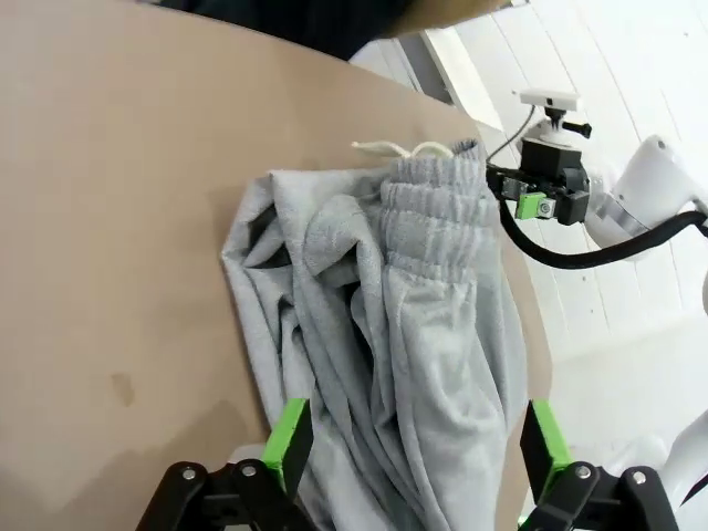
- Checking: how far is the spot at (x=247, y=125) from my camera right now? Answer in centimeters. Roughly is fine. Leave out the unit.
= 22
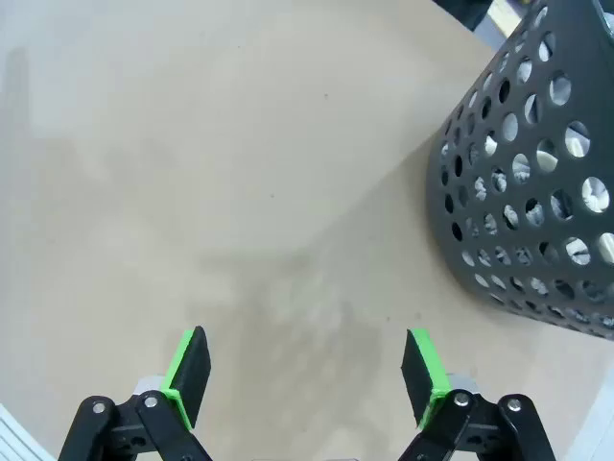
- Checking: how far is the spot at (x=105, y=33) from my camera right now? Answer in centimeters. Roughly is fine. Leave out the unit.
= 24
